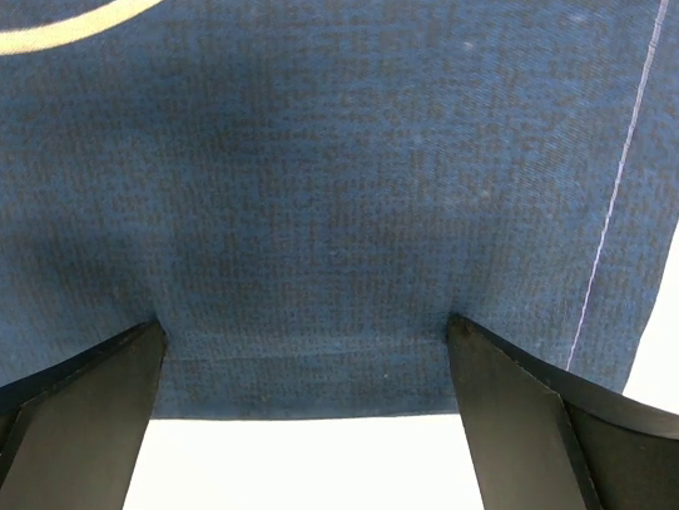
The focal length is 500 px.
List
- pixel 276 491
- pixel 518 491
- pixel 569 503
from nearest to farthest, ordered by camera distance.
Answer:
pixel 569 503
pixel 518 491
pixel 276 491

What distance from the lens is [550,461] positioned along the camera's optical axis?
0.273 ft

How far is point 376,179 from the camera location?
4.96 inches

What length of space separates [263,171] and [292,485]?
11.7cm

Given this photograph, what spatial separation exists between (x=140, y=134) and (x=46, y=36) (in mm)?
28

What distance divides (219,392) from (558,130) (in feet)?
0.40

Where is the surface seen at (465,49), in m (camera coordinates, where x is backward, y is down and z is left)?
(-0.115, -0.047, -0.029)

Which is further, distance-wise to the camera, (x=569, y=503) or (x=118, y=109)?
(x=118, y=109)

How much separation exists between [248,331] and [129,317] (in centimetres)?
3.5

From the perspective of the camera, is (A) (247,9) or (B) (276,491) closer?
(A) (247,9)

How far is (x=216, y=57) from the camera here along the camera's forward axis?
0.370ft

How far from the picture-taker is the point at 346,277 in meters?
0.14

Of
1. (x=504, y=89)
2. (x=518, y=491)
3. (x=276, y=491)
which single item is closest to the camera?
(x=518, y=491)

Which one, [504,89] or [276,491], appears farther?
[276,491]

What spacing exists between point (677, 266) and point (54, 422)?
0.16 m

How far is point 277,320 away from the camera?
14.2 cm

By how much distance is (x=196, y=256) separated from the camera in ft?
0.43

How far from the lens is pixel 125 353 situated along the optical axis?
0.388 feet

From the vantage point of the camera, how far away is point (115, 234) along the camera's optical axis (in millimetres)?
129

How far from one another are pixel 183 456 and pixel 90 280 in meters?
0.07

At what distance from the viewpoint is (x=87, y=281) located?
5.28 inches

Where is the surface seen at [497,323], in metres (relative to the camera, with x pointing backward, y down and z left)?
(-0.145, 0.020, -0.046)

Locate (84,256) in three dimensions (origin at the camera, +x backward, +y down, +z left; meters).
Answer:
(-0.131, 0.000, 0.069)
